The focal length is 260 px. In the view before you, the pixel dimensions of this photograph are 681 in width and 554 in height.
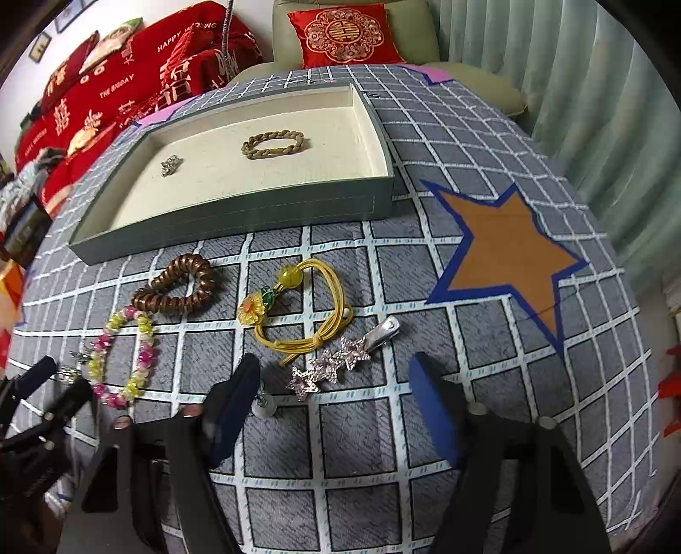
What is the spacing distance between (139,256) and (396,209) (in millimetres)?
205

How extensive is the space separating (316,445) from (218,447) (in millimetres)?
58

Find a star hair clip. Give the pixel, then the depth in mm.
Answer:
(341, 360), 124 mm

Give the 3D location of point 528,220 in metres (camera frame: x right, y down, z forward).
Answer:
(0.160, -0.059, 0.166)

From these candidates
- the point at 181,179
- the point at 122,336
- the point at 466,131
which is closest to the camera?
the point at 122,336

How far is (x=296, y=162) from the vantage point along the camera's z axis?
0.668 ft

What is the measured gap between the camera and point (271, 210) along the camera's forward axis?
15.3cm

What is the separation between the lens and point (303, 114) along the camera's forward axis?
0.258m

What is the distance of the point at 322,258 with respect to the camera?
0.155 metres

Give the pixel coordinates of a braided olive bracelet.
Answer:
(273,144)

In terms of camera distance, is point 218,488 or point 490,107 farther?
point 490,107

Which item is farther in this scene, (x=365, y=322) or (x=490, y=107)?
(x=490, y=107)

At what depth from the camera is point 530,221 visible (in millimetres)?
165

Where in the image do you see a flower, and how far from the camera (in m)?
[298,311], 0.141 m

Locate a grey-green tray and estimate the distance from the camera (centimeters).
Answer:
(238, 222), 15.9 centimeters

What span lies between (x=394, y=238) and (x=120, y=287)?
0.691 ft

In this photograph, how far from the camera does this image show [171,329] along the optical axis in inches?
5.51

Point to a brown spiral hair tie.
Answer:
(177, 284)

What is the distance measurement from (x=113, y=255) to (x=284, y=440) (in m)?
0.207

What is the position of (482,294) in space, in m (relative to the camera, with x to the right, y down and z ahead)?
(0.089, 0.002, 0.138)

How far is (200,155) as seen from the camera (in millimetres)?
231

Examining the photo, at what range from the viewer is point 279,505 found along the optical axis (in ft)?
0.303
